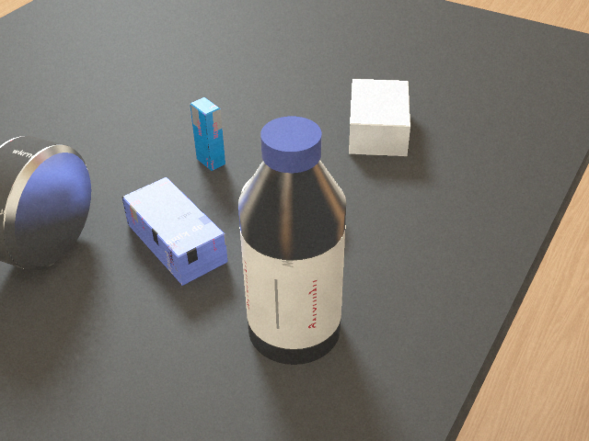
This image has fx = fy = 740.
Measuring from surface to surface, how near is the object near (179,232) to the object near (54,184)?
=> 2cm
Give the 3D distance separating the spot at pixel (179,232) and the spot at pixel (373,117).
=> 19cm
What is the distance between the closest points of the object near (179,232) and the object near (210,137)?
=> 5cm
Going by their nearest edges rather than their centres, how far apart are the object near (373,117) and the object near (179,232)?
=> 14cm
